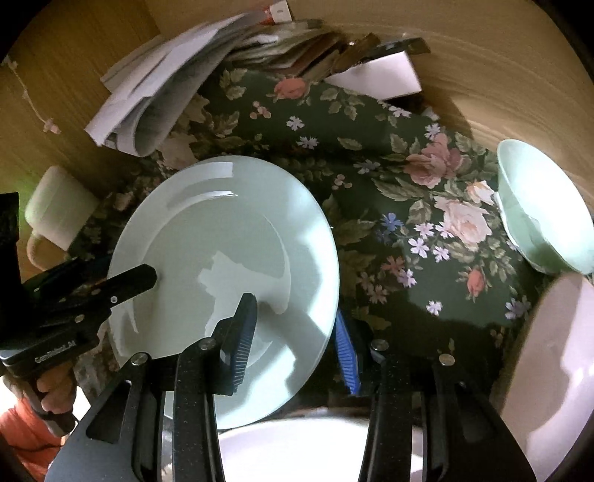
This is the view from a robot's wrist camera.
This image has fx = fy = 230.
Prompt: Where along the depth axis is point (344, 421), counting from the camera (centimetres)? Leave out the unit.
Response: 8

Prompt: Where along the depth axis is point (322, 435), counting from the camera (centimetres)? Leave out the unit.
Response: 8

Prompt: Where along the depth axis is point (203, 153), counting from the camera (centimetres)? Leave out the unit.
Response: 18

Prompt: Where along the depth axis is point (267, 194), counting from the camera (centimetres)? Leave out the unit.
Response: 14

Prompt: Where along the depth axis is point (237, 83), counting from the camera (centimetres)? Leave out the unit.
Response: 12

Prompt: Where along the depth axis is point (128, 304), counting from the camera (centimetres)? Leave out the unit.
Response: 15

